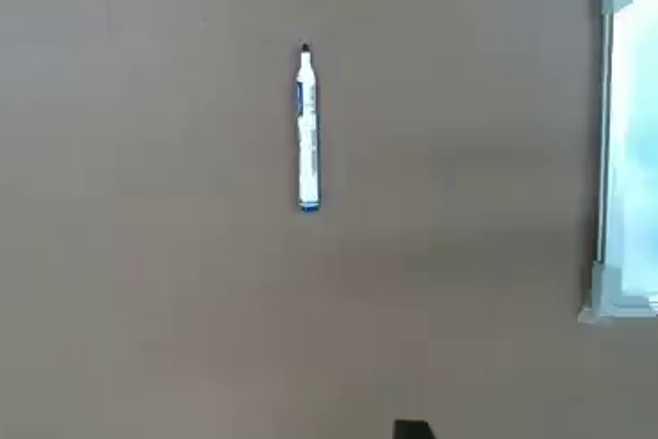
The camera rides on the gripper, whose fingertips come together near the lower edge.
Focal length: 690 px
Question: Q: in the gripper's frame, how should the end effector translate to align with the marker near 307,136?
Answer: 2.5 inches right, then 2.2 inches up

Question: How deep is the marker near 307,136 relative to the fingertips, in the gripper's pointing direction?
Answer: 16.8 inches

